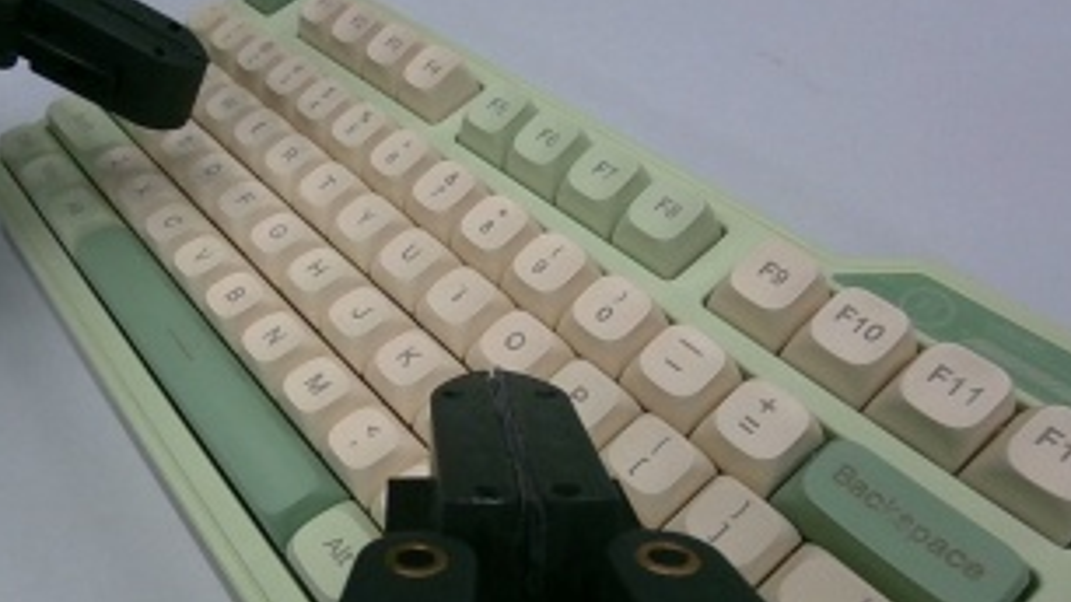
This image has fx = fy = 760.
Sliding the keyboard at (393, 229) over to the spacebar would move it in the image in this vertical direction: down.
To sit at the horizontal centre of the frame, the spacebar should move right.
